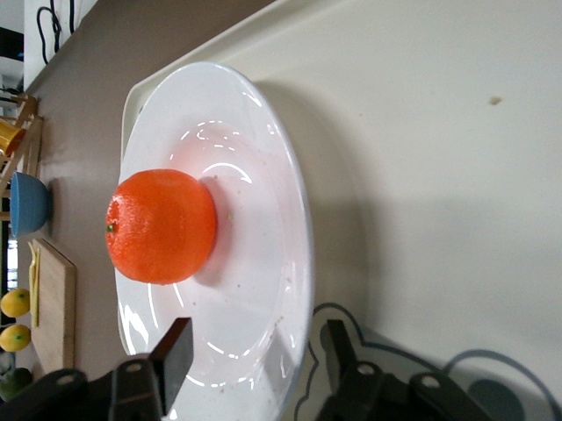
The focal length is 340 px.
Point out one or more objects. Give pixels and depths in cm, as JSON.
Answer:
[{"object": "plate", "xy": [268, 262], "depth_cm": 18.2}, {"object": "tray", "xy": [421, 167], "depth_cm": 12.7}]

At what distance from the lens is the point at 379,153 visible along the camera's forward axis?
0.459 ft

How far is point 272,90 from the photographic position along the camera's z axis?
189 mm

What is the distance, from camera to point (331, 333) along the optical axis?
5.45 inches

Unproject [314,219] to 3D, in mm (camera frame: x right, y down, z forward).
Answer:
(15, 4, 166)

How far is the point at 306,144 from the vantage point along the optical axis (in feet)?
0.56

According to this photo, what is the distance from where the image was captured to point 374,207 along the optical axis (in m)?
0.14

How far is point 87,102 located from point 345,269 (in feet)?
1.61

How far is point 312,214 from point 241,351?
0.305 feet

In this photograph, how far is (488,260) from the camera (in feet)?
0.36

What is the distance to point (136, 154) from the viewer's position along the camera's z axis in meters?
0.27

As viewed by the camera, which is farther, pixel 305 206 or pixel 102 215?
pixel 102 215

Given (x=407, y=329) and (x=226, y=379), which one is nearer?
(x=407, y=329)

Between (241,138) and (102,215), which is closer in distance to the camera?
(241,138)

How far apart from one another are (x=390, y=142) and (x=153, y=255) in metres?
0.14

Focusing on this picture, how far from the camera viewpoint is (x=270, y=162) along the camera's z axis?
15.6 centimetres

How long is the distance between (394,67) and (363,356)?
120 mm

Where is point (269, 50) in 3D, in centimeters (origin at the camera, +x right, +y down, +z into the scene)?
(-0.8, -9.1, 19.1)
